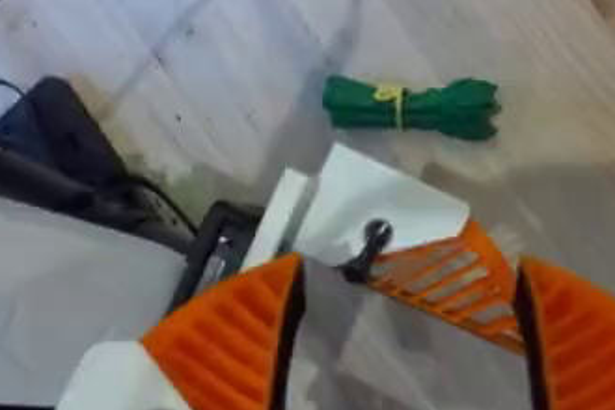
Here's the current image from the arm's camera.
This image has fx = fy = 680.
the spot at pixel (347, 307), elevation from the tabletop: 0 millimetres
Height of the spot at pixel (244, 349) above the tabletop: 305 millimetres
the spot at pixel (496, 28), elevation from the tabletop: 0 millimetres
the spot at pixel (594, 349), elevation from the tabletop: 293 millimetres
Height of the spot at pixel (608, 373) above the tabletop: 298 millimetres
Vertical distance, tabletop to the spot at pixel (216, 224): 196 millimetres
